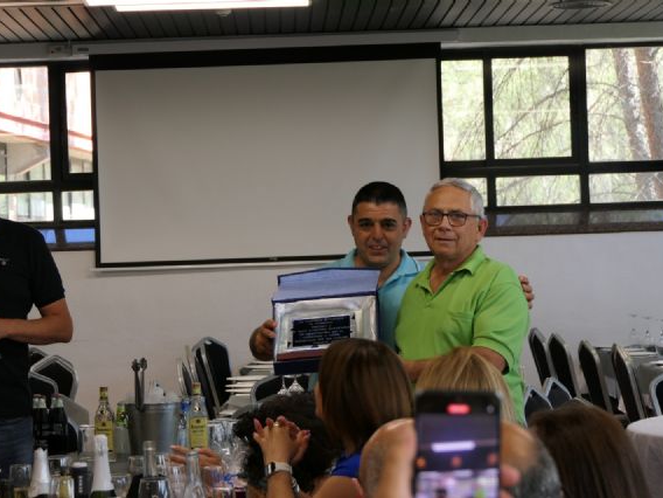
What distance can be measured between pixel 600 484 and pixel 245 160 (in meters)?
7.42

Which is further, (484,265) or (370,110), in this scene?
(370,110)

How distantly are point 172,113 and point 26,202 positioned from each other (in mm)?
1376

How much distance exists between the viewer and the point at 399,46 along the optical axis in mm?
9106

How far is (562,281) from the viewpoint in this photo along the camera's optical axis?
365 inches

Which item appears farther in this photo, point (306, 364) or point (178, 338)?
point (178, 338)

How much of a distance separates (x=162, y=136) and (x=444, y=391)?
848 cm

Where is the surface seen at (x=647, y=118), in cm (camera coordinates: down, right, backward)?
(-102, 249, -936)

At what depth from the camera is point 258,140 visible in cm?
914

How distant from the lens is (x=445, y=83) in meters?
9.30

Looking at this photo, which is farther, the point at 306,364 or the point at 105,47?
the point at 105,47

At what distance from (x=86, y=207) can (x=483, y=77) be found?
3.27 meters

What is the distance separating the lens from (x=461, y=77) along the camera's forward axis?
929 centimetres

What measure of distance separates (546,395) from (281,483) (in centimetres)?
236

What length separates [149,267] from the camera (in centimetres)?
907

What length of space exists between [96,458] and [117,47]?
259 inches

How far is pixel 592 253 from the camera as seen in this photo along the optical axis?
930 centimetres

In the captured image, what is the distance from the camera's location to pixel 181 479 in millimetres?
2919

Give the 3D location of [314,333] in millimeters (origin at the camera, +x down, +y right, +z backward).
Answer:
(238, -48, -3330)

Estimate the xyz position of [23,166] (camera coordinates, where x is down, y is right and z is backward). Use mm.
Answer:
(-648, -2420, -9309)

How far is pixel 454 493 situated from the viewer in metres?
0.78
